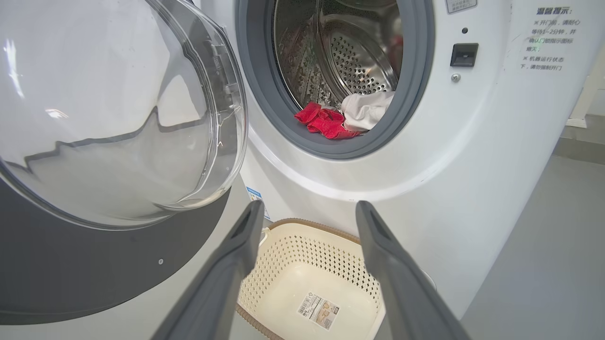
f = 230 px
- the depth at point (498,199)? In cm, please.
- 24 centimeters
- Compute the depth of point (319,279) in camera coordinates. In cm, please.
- 51 centimeters
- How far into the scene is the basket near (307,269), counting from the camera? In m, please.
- 0.53 meters
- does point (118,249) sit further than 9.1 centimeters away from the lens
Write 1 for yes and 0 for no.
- 1
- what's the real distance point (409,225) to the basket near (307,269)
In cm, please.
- 28 centimeters
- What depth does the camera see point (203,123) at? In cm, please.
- 27 centimeters
